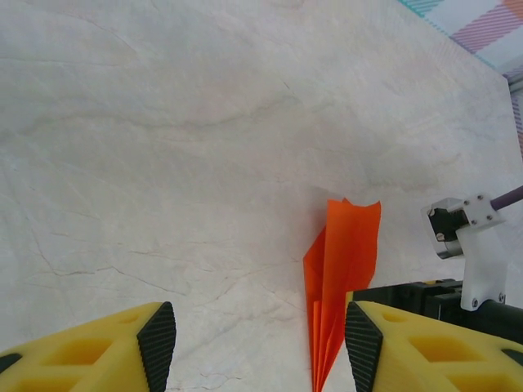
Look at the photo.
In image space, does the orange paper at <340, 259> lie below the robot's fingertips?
No.
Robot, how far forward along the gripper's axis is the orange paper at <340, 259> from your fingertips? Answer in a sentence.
Along the tool axis, the orange paper at <340, 259> sits beyond the tool tip by 20.2 cm.
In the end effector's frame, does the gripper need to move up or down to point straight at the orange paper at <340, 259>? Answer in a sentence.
To aim directly at the orange paper at <340, 259>, the end effector must shift, in its own frame, down.
